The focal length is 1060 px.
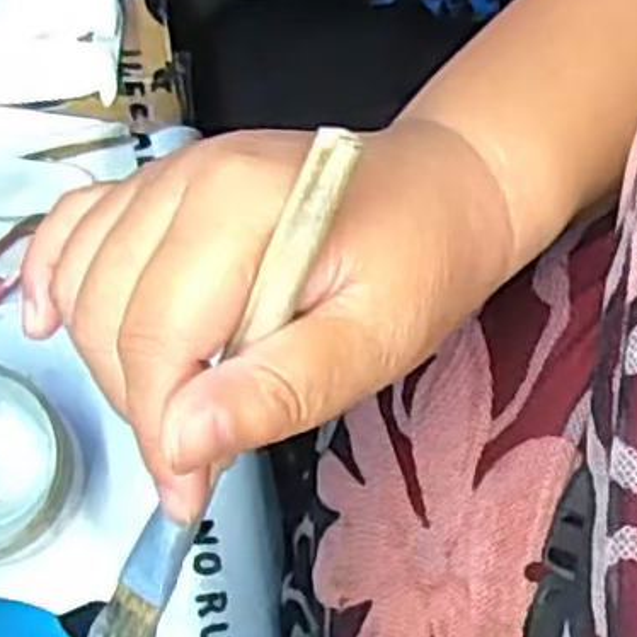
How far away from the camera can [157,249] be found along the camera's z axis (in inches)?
9.44

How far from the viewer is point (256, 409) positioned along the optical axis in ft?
0.739

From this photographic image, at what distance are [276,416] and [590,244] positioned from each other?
13.7 cm

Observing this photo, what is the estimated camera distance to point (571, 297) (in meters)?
0.316

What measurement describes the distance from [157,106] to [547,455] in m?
0.311

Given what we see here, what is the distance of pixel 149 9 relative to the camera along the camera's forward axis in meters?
0.549

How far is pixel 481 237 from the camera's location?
0.268m

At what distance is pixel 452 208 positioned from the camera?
259 millimetres

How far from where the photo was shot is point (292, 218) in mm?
227

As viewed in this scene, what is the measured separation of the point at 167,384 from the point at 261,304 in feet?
0.089

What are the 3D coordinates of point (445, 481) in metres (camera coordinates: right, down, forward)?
(0.039, 0.050, 0.322)

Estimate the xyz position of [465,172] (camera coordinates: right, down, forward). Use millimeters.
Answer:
(37, -36, 267)

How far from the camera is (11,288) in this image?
0.494 meters

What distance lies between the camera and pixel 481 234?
0.268 metres

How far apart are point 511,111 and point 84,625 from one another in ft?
0.589

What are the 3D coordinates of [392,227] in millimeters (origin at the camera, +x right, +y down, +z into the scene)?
(17, -21, 248)
